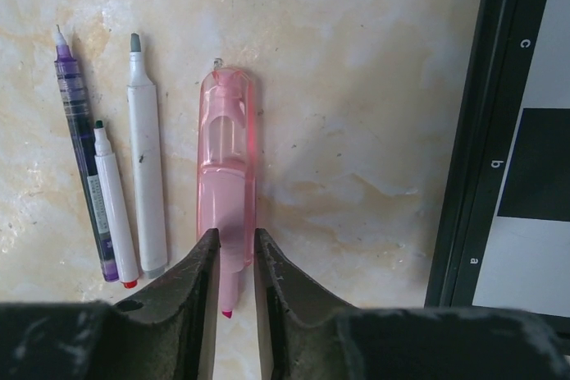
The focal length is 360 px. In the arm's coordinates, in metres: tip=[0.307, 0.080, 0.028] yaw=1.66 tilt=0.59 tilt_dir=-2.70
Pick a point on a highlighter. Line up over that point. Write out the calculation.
Highlighter: pixel (227, 175)
Where the gripper would land: (240, 230)
Error right in the image ≈ -0.006 m
Error up in the image ≈ 0.025 m
Image right, in the arm's axes = (cos(yaw), sin(yaw)) = (cos(1.66), sin(1.66)) = (-0.089, 0.996)
Image up, in the arm's axes = (-sin(yaw), cos(yaw)) = (-0.996, -0.089)
Move = error right × image right + error up × image up = -0.006 × (-0.089, 0.996) + 0.025 × (-0.996, -0.089) = (-0.024, -0.008) m
New position = tip + move = (0.307, 0.080) + (-0.024, -0.008) = (0.283, 0.072) m
Length of the move = √((-0.024)² + (-0.008)²) = 0.025 m
Lined up to begin with (within 0.02 m)? 0.025 ≥ 0.02, so no
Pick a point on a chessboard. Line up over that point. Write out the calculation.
Chessboard: pixel (465, 150)
Where the gripper would land: (240, 230)
Error right in the image ≈ 0.077 m
Error up in the image ≈ 0.042 m
Image right, in the arm's axes = (cos(yaw), sin(yaw)) = (cos(1.66), sin(1.66)) = (-0.089, 0.996)
Image up, in the arm's axes = (-sin(yaw), cos(yaw)) = (-0.996, -0.089)
Move = error right × image right + error up × image up = 0.077 × (-0.089, 0.996) + 0.042 × (-0.996, -0.089) = (-0.049, 0.073) m
New position = tip + move = (0.307, 0.080) + (-0.049, 0.073) = (0.258, 0.153) m
Length of the move = √((-0.049)² + 0.073²) = 0.088 m
Lined up to begin with (within 0.02 m)? 0.088 ≥ 0.02, so no
